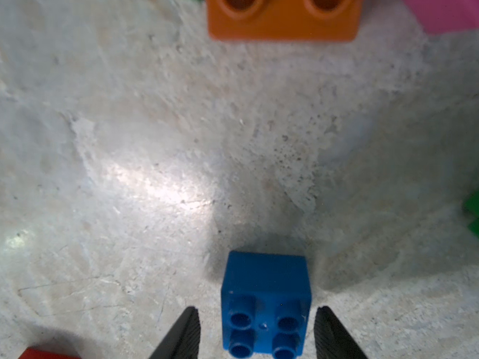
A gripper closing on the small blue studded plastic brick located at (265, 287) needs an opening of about 0.032m.
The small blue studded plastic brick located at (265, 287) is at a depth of 0.087m.
